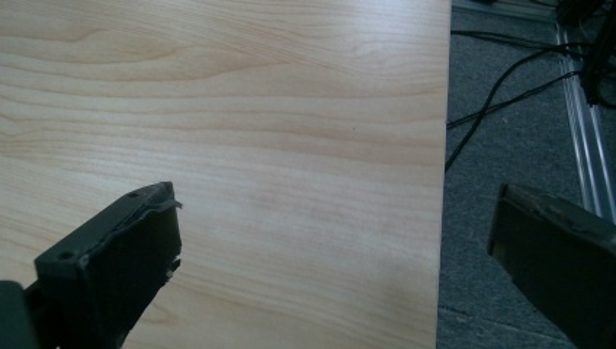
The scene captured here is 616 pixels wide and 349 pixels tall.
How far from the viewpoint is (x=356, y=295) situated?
12.6 centimetres

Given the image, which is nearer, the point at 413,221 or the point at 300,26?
the point at 413,221

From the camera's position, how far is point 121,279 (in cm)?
6.4

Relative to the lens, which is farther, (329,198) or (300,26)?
(300,26)

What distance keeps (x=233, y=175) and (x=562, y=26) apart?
1417mm

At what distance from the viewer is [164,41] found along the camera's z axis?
0.178m

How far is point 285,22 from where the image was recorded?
186 millimetres

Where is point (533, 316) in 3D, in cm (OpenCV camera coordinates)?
(51.8, 32.1, 71.2)

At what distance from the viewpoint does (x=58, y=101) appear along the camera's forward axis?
0.160m

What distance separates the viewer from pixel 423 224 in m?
0.138

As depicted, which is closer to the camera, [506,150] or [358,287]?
[358,287]

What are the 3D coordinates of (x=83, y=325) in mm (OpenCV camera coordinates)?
(-41, 28, 58)

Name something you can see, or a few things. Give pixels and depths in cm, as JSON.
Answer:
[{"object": "metal rail", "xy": [586, 146], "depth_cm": 89.3}]

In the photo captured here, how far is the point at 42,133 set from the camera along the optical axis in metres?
0.153

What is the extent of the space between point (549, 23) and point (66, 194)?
57.20 inches

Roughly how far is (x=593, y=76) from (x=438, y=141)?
1.164 meters

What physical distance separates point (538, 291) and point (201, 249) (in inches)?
4.51

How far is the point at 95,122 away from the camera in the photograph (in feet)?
0.510
